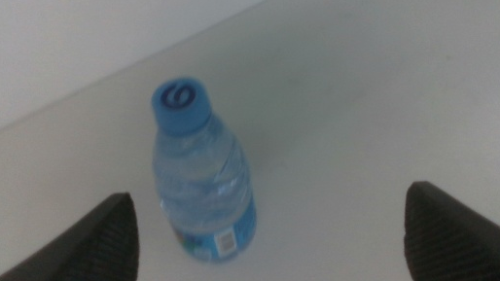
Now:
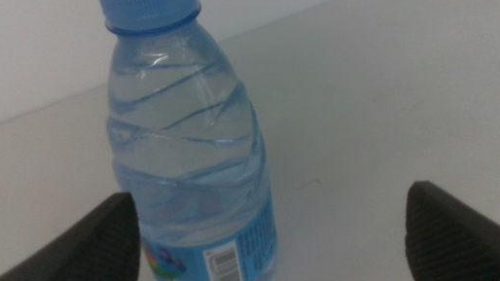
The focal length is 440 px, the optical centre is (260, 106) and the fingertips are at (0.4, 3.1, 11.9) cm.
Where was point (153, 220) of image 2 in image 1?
[183, 221]
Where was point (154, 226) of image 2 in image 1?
[186, 225]
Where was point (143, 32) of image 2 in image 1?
[183, 133]
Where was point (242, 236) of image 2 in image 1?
[236, 224]
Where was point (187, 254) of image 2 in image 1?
[203, 236]
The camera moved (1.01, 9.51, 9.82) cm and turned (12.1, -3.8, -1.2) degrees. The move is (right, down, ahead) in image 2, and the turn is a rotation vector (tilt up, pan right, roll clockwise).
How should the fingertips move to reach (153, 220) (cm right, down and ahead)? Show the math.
Same point in image 1: (183, 221)
Lens distortion: small
Corrected for the turn = (183, 221) rotated by (-12.1, 3.8, 1.2) degrees = (204, 324)
Shift in y = 324 − 220 = 104 px
Pixels from centre = 324 − 106 = 218 px
Depth = (focal length × move down − pixels from centre × move ahead) ÷ shift = (440 × 9.51 − 218 × 9.82) ÷ 104 = (4184.4 − 2140.76) ÷ 104 = 2043.64 ÷ 104 = 19.7 cm
Right of the camera = (x − centre x) × depth ÷ focal length = (153 − 260) × 19.7 ÷ 440 = -4.8 cm
Down from the camera = (y − centre y) × depth ÷ focal length = (220 − 106) × 19.7 ÷ 440 = 5.1 cm
From the fingertips = (right, down, depth) − fingertips = (-4.8, 5.1, 19.7) − (0.4, 3.1, 11.9) = (-5.2, 2.0, 7.8) cm
Between the fingers? no
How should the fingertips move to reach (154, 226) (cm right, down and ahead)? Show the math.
Same point in image 1: (186, 225)
Lens distortion: small
Corrected for the turn = (186, 225) rotated by (-12.1, 3.8, 1.2) degrees = (207, 329)
Shift in y = 329 − 226 = 103 px
Pixels from centre = 329 − 106 = 223 px
Depth = (focal length × move down − pixels from centre × move ahead) ÷ shift = (440 × 9.51 − 223 × 9.82) ÷ 103 = (4184.4 − 2189.86) ÷ 103 = 1994.54 ÷ 103 = 19.4 cm
Right of the camera = (x − centre x) × depth ÷ focal length = (154 − 260) × 19.4 ÷ 440 = -4.7 cm
Down from the camera = (y − centre y) × depth ÷ focal length = (226 − 106) × 19.4 ÷ 440 = 5.3 cm
From the fingertips = (right, down, depth) − fingertips = (-4.7, 5.3, 19.4) − (0.4, 3.1, 11.9) = (-5.1, 2.2, 7.5) cm
Between the fingers? no
